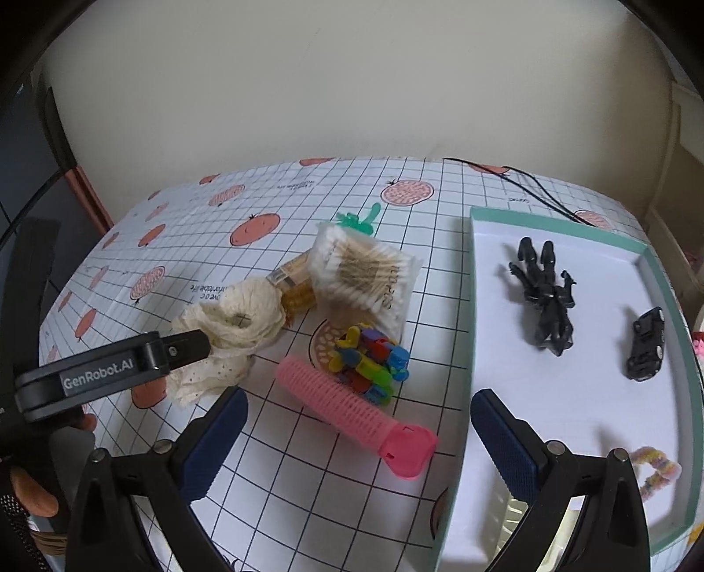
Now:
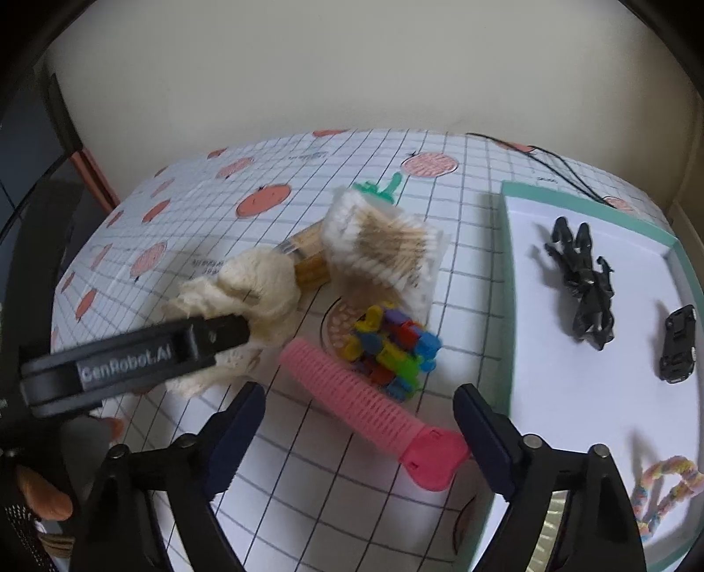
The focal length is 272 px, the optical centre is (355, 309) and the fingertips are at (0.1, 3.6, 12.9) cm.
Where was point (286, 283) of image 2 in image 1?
[275, 308]
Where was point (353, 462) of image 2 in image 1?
[341, 459]
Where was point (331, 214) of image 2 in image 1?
[316, 246]
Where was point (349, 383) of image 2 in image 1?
[334, 391]
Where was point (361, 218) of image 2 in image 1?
[342, 250]
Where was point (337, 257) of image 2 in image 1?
[322, 285]
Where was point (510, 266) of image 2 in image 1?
[473, 287]
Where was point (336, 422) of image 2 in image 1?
[325, 426]
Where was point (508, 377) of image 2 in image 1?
[468, 385]
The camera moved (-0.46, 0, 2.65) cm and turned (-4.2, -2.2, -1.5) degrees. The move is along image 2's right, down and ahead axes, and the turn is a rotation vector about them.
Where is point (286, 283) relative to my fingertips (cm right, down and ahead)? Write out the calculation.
Match in image 1: (275, 308)
Lens distortion: small
Corrected for the turn = (275, 308) rotated by (4.2, 2.2, 1.5) degrees = (286, 286)
Parallax in y = 286 - 283 = 3 px, too small to triangulate
Depth by eye ≈ 16.2 cm
Right of the camera = (x - centre x) × depth / focal length = (286 - 355) × 16.2 / 272 = -4.1 cm
Down from the camera = (y - centre y) × depth / focal length = (283 - 309) × 16.2 / 272 = -1.5 cm
Offset = (right, down, depth) - fingertips = (-4.1, -1.5, 16.2) - (0.1, 3.6, 12.9) = (-4.2, -5.1, 3.3) cm
If I closed now, would that point be between the fingertips? no
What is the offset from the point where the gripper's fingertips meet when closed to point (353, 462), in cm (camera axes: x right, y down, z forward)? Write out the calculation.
Match in image 1: (341, 459)
Lens distortion: too large to triangulate
Depth by eye ≈ 12.3 cm
Right of the camera ≈ -0.1 cm
Down from the camera ≈ 7.8 cm
Offset = (right, down, depth) - fingertips = (-0.1, 7.8, 12.3) - (0.1, 3.6, 12.9) = (-0.2, 4.2, -0.6) cm
If I closed now, would that point be between the fingertips? no
